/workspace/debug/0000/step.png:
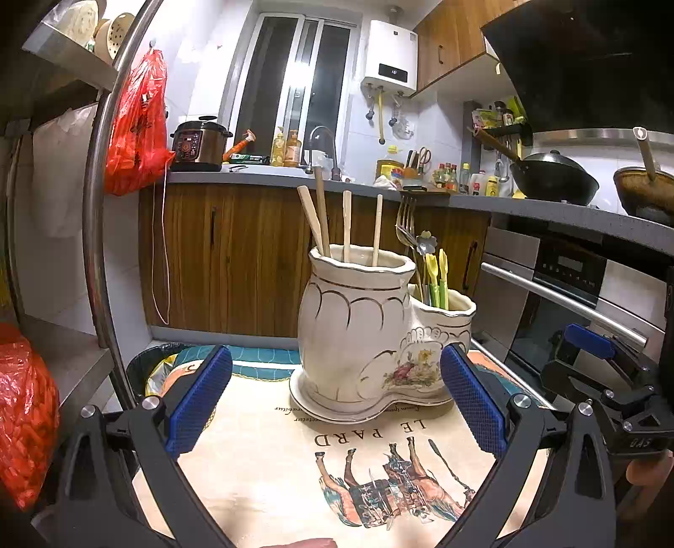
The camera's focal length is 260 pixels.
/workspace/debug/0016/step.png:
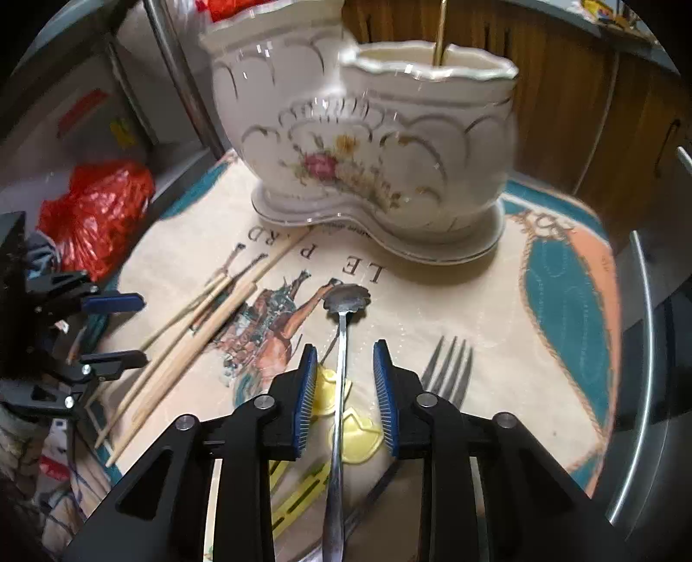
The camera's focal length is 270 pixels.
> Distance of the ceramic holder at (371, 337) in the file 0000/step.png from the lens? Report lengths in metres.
0.18
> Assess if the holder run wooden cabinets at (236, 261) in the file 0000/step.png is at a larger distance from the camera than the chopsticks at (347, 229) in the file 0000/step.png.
Yes.
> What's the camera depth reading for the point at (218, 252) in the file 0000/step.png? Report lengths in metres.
0.99
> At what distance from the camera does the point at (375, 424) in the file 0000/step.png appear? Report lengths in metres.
0.22
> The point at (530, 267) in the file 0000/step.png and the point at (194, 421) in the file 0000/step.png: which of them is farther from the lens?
point at (530, 267) in the file 0000/step.png
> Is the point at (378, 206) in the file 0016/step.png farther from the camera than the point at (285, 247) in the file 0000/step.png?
No.
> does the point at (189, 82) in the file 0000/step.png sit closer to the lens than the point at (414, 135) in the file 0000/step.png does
Yes.
